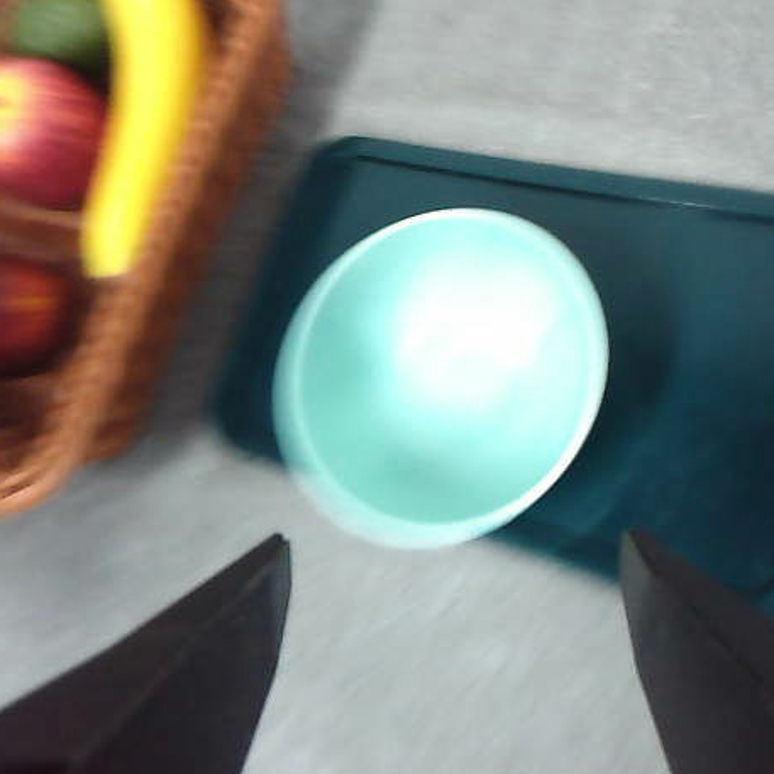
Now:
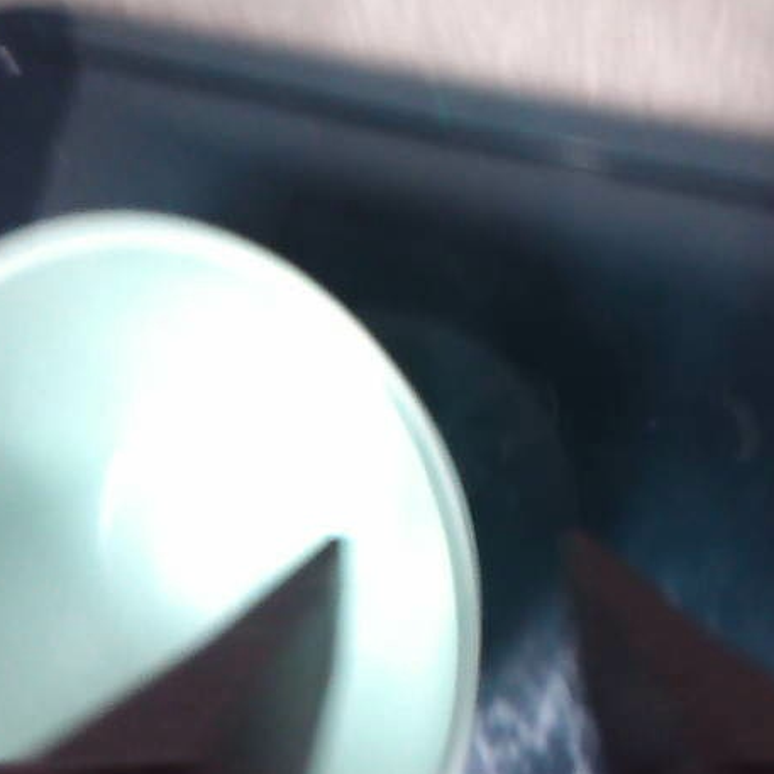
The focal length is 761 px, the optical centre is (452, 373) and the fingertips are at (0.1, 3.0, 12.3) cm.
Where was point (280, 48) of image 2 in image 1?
[493, 157]
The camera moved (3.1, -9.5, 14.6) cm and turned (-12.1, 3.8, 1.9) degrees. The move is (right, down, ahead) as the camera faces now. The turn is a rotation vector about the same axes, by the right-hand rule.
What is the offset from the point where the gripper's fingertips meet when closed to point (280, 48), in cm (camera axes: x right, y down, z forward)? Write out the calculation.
Same point in image 1: (493, 157)
Lens distortion: small
With the camera's turn undone = (493, 157) rotated by (12.1, -3.8, -1.9) degrees = (433, -31)
Disparity in x = 433 - 280 = 153 px
Pixels from centre = 433 - 452 = -19 px
Depth = (focal length * move right - pixels from centre * move ahead) / disparity = (761 * 3.1 - (-19) * 14.6) / 153 = (2359.1 - (-277.4)) / 153 = 2636.5 / 153 = 17.2 cm
Right of the camera = (x - centre x) * depth / focal length = (280 - 452) * 17.2 / 761 = -3.9 cm
Down from the camera = (y - centre y) * depth / focal length = (48 - 373) * 17.2 / 761 = -7.3 cm
From the fingertips = (right, down, depth) - fingertips = (-3.9, -7.3, 17.2) - (0.1, 3.0, 12.3) = (-4.0, -10.3, 4.9) cm
Is that point where the fingertips would close? no
